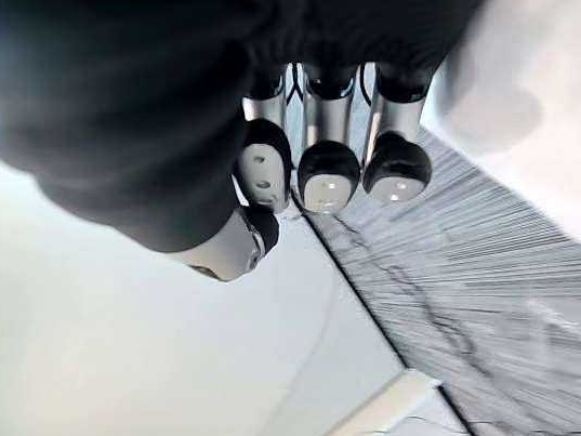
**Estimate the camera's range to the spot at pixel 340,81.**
approx. 80 millimetres

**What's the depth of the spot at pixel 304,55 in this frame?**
approx. 74 millimetres

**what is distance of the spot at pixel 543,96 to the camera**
approx. 76 millimetres

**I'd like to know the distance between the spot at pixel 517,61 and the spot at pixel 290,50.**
approx. 50 millimetres

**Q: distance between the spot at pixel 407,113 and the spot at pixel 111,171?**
approx. 74 millimetres

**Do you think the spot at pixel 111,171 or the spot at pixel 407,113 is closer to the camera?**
the spot at pixel 111,171

